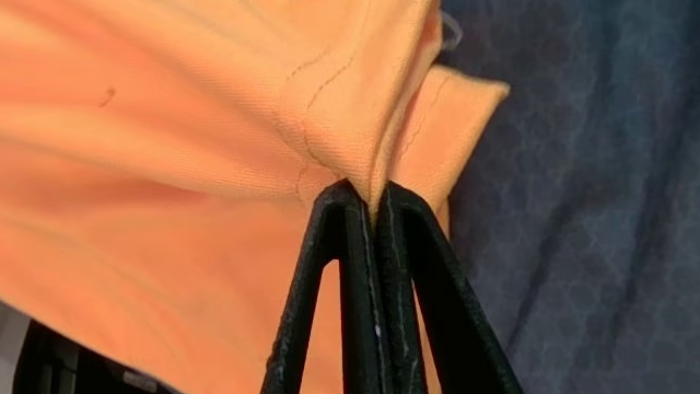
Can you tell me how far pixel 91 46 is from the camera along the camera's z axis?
0.187 m

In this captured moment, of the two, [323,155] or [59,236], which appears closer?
[323,155]

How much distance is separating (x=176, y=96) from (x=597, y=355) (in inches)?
4.99

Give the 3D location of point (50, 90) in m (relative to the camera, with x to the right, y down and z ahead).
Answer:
(-0.086, -0.031, 0.198)

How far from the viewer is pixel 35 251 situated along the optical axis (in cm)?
25.9

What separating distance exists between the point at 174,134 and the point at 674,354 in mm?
137

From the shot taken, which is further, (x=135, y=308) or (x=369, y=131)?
(x=135, y=308)

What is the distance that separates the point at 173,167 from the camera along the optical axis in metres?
0.187

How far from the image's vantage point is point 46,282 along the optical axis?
0.865ft

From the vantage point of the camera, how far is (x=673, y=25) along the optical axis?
17.3cm

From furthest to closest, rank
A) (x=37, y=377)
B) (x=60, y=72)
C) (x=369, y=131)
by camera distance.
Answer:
(x=37, y=377) → (x=60, y=72) → (x=369, y=131)

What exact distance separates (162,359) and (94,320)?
0.033 metres

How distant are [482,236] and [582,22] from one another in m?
0.059

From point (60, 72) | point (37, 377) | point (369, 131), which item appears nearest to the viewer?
point (369, 131)

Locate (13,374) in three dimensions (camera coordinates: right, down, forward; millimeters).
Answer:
(-378, 199, 766)

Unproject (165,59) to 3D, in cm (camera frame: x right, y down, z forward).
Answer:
(-4.6, -3.4, 17.3)

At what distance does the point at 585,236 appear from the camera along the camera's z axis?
18.3 cm

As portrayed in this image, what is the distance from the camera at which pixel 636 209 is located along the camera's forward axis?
0.583ft

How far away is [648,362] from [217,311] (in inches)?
4.97

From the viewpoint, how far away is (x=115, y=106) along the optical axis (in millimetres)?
193

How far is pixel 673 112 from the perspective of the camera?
173 millimetres

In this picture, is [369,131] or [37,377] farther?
[37,377]

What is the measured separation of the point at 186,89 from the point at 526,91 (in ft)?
0.280
